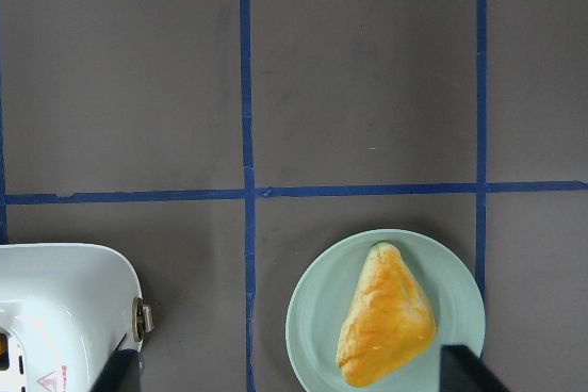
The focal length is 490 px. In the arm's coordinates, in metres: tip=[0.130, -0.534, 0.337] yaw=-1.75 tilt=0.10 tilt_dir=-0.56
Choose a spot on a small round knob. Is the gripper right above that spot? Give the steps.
Small round knob: at (143, 315)
Going straight down, the gripper lands at: (251, 235)
Offset right in the picture ≈ -0.103 m
Offset up in the picture ≈ -0.067 m
Picture right, in the arm's axes = (cos(yaw), sin(yaw)) = (cos(-1.75), sin(-1.75)) = (-0.178, -0.984)
Picture up, in the arm's axes = (-sin(yaw), cos(yaw)) = (0.984, -0.178)
Move = offset right · picture right + offset up · picture up = -0.103 · (-0.178, -0.984) + (-0.067) · (0.984, -0.178) = (-0.048, 0.113) m
Goal = tip + move = (0.130, -0.534) + (-0.048, 0.113) = (0.082, -0.421) m
Length of the move = √((-0.048)² + 0.113²) = 0.123 m
Lined up (within 0.02 m)? 0.123 ≥ 0.02, so no
